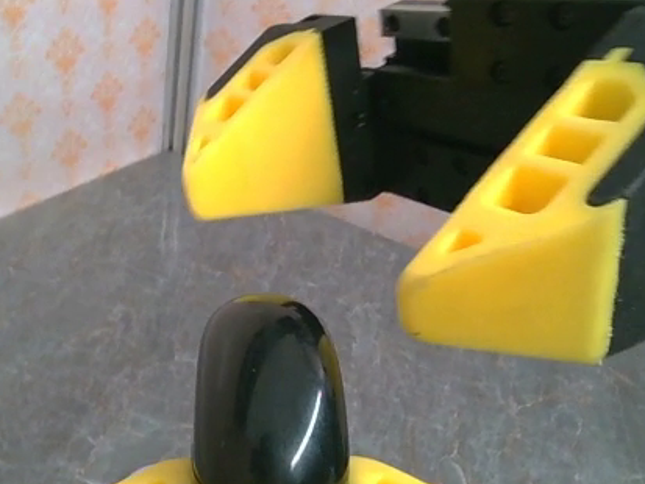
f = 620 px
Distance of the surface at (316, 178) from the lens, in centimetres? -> 20.2 centimetres.
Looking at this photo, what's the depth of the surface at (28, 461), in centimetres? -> 40.7 centimetres.
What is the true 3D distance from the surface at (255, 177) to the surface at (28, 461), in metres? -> 0.339 metres.
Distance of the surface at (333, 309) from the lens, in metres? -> 0.642 metres.
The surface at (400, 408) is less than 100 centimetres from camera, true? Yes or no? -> Yes.
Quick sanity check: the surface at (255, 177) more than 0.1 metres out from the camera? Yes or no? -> Yes.
